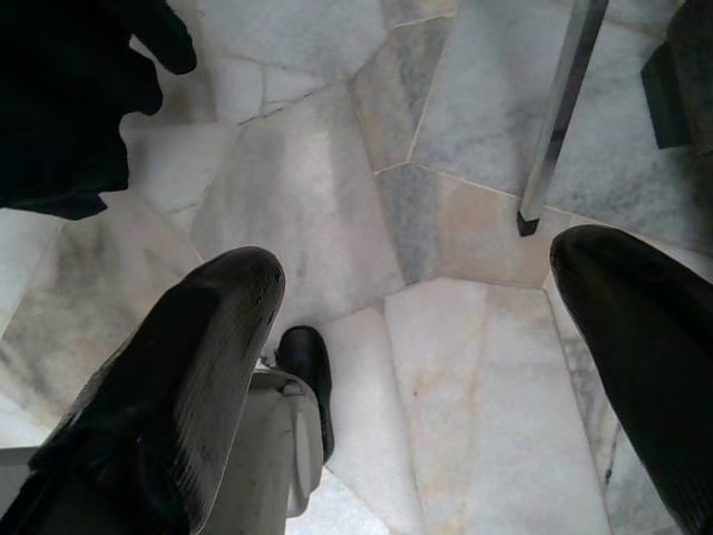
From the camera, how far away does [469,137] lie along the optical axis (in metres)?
0.639

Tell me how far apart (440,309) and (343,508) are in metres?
0.312

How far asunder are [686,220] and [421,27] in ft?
1.516

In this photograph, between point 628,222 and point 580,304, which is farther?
point 628,222

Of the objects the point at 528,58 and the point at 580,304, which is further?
the point at 528,58

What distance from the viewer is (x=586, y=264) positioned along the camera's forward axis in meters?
0.090

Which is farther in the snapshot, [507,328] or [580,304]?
[507,328]

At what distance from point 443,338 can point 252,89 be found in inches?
17.73

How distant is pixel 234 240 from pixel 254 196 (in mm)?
69

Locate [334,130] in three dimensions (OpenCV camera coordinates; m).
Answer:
(-0.032, -0.189, 0.649)

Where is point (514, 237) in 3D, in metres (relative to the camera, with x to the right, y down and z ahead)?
(0.221, -0.035, 0.634)

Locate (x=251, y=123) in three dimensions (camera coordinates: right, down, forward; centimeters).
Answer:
(-15.3, -20.2, 65.3)

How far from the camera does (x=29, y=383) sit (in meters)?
0.647

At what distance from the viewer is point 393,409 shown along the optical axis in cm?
63.5

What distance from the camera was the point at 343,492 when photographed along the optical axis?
0.635 meters

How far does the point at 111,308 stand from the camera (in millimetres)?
647

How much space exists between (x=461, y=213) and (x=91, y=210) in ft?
1.581

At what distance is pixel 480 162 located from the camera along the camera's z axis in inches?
25.11

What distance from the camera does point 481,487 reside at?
2.071 feet

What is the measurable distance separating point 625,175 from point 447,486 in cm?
50.2

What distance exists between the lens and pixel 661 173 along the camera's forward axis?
628mm
